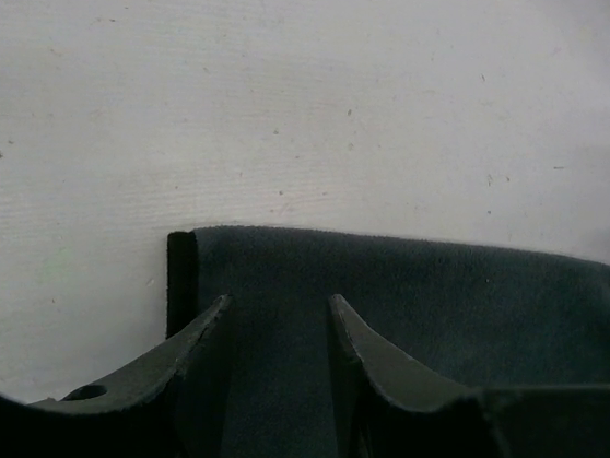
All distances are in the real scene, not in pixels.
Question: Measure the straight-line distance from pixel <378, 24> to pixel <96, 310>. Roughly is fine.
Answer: Around 0.21 meters.

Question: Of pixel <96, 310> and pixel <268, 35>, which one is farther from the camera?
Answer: Pixel <268, 35>.

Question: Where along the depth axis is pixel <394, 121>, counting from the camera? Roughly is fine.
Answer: Around 0.24 meters.

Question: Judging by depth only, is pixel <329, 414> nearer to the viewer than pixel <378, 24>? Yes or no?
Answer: Yes.

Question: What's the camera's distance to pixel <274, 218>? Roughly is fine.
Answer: Around 0.21 meters.

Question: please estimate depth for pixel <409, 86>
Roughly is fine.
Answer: Around 0.25 meters.

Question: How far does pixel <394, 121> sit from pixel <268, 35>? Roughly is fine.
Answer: Around 0.08 meters.

